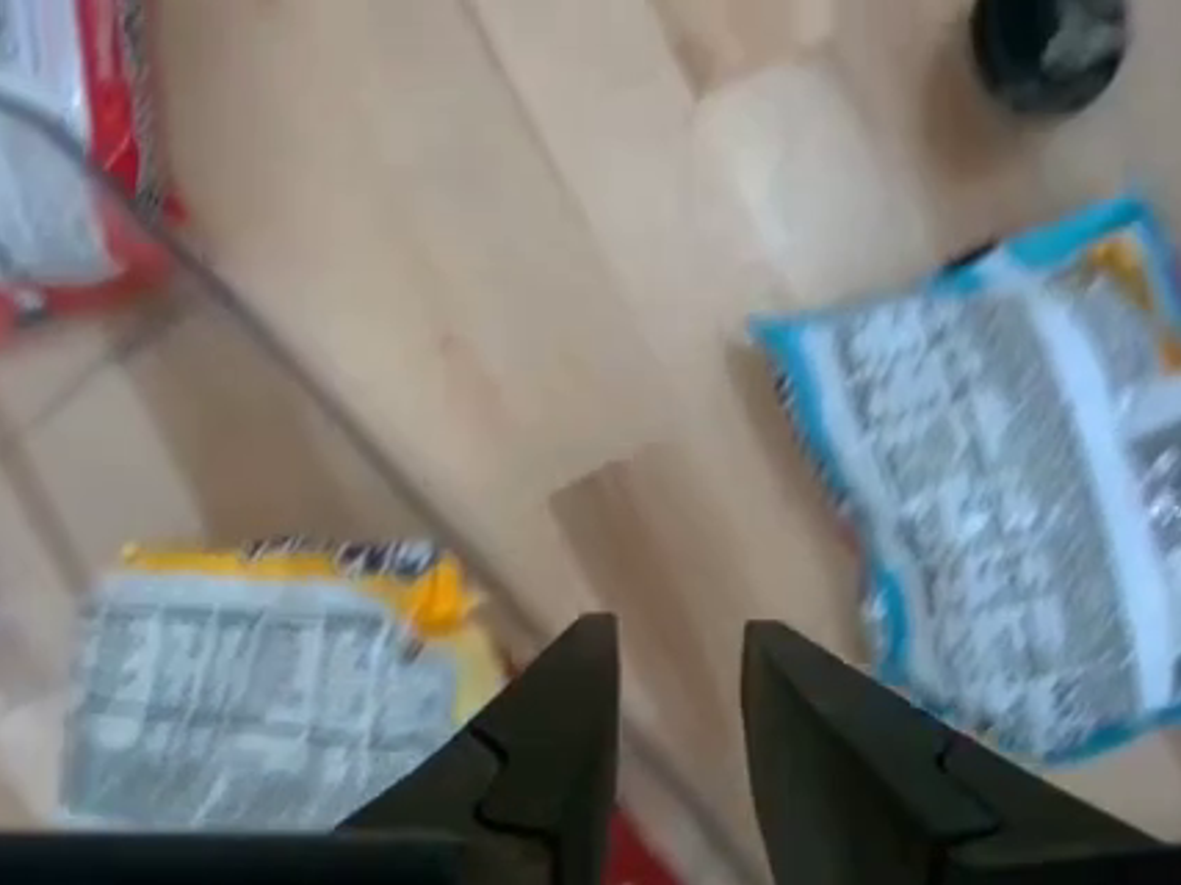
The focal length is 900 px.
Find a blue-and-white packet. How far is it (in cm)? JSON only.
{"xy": [1044, 513], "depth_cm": 21.6}
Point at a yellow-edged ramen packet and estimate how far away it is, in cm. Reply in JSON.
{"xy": [255, 678], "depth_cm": 18.0}
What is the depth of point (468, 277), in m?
0.25
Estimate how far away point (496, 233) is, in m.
0.25
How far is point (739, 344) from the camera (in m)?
0.26
